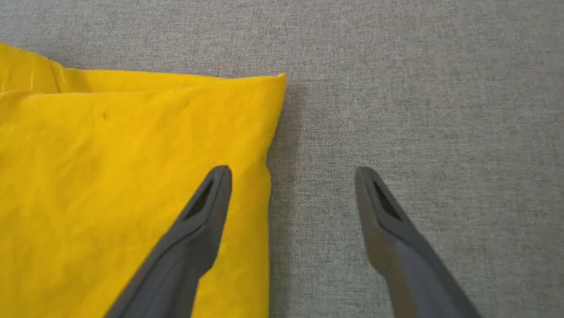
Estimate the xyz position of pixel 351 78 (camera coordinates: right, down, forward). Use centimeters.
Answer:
(3.8, -4.5, 17.5)

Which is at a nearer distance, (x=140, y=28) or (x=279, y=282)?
(x=279, y=282)

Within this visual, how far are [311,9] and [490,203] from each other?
0.146m

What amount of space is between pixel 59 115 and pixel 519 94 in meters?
0.231

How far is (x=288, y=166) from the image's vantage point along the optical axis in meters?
0.167

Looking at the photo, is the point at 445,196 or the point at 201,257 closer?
the point at 201,257

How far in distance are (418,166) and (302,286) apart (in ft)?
0.260

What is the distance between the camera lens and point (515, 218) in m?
0.145

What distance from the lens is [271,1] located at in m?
0.203

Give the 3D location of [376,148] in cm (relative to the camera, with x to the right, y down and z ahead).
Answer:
(4.7, -0.5, 16.2)

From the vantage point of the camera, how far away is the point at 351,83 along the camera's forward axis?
0.174 metres

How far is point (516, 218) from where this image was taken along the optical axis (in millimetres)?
145

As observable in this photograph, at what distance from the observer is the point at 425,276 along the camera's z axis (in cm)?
7.1

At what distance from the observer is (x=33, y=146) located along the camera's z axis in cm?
15.5

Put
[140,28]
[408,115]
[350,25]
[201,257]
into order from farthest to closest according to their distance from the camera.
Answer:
[140,28]
[350,25]
[408,115]
[201,257]

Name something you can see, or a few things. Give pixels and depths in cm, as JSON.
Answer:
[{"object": "garment", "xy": [71, 195], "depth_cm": 15.0}]

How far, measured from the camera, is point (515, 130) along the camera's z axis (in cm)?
15.4

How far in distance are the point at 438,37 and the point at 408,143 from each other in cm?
6.8
